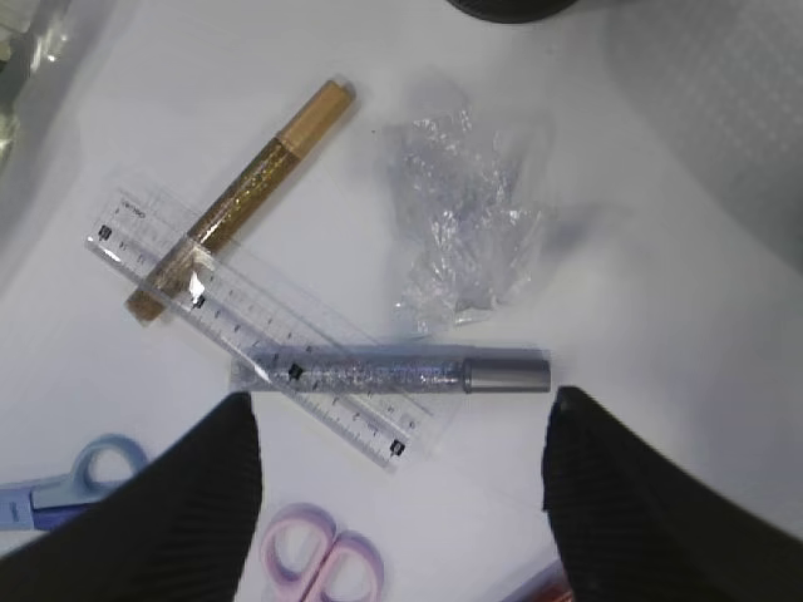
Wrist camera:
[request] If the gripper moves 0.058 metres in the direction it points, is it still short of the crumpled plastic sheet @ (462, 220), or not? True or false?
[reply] true
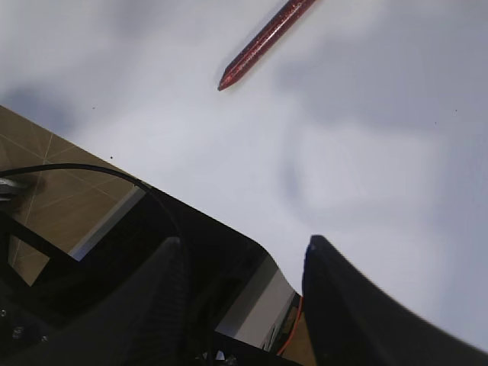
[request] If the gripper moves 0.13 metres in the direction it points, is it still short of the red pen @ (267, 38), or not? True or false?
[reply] true
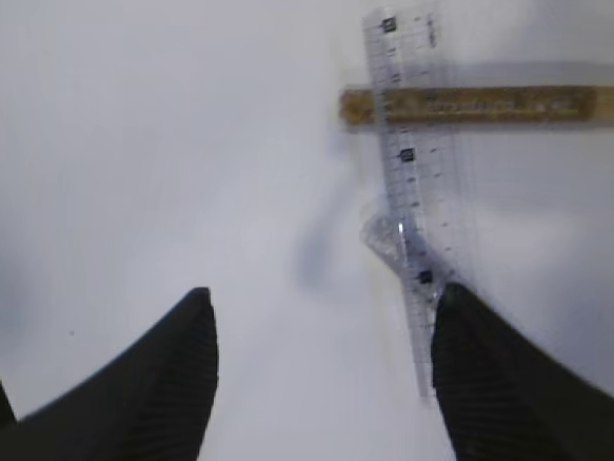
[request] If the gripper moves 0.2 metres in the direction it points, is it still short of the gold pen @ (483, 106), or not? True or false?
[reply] false
